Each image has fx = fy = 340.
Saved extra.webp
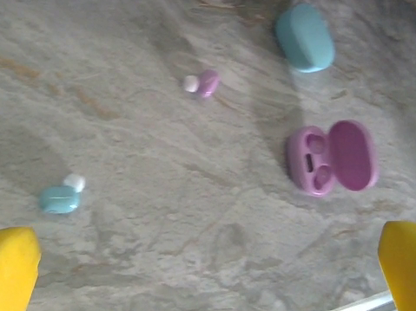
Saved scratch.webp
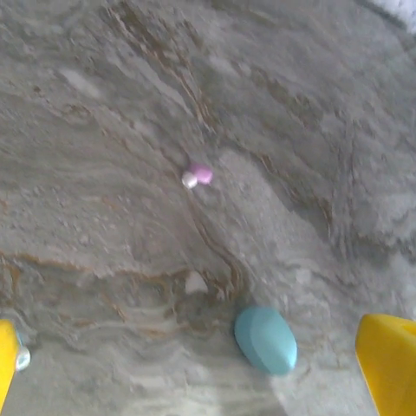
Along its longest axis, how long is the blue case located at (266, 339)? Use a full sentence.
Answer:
Tip to tip, the blue case located at (266, 339) measures about 6.2 cm.
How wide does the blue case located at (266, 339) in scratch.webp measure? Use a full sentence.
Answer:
Edge to edge, the blue case located at (266, 339) in scratch.webp spans 4.4 cm.
